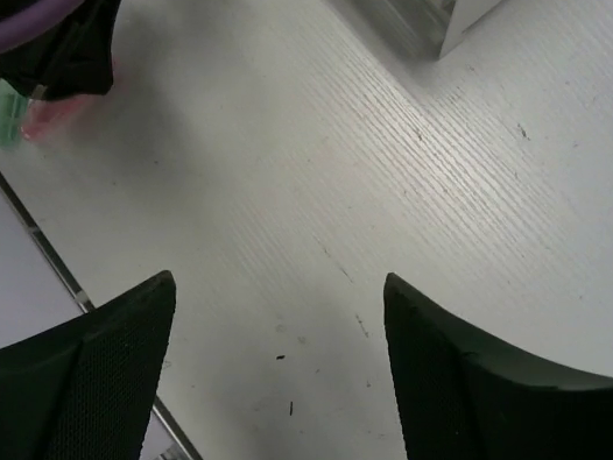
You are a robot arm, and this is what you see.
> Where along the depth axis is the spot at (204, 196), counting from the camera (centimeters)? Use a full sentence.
As far as I can tell, the spot at (204, 196) is 30.9cm from the camera.
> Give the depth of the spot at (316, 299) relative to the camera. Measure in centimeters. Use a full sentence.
Measured from the camera, the spot at (316, 299) is 29.6cm away.
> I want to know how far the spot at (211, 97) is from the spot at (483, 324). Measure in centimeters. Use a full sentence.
A string stretched from the spot at (211, 97) to the spot at (483, 324) would measure 22.9cm.
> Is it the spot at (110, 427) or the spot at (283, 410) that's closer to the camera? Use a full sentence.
In this photo, of the spot at (110, 427) and the spot at (283, 410), the one closer to the camera is the spot at (110, 427).
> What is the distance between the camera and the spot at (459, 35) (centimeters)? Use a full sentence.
From the viewpoint of this photo, the spot at (459, 35) is 26.9cm away.
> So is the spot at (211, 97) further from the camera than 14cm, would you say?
yes
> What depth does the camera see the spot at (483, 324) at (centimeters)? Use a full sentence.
The photo places the spot at (483, 324) at a depth of 27.9cm.
